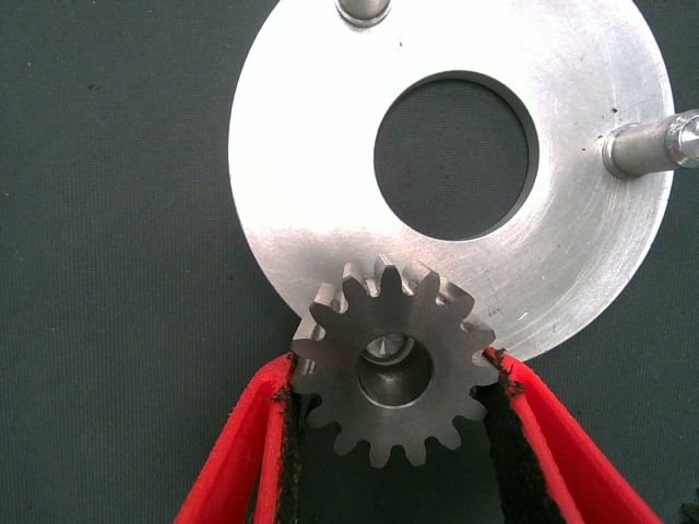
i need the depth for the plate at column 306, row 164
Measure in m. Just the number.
0.126

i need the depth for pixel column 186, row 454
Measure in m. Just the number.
0.143

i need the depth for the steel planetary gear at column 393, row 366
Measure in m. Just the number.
0.091

